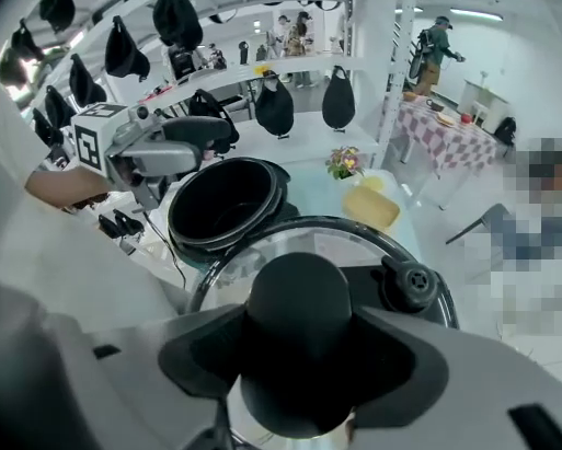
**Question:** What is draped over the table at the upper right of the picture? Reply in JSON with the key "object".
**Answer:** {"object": "checked tablecloth"}

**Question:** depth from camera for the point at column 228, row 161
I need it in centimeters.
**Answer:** 36.6 cm, roughly.

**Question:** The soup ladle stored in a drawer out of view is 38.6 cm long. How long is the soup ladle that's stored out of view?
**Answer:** 38.6 cm

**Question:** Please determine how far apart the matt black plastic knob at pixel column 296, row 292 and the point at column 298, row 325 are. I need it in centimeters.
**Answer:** Approximately 2.0 cm.

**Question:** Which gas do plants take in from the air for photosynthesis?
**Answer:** Plants take in carbon dioxide for photosynthesis.

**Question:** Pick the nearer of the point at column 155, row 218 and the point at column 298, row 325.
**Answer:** The point at column 298, row 325 sits closer.

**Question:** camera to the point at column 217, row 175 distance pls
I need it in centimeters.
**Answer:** Looks like 38.1 cm.

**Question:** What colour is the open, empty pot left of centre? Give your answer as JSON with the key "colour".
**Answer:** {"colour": "black"}

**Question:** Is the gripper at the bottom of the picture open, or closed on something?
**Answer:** The gripper is closed on the knob of a lid.

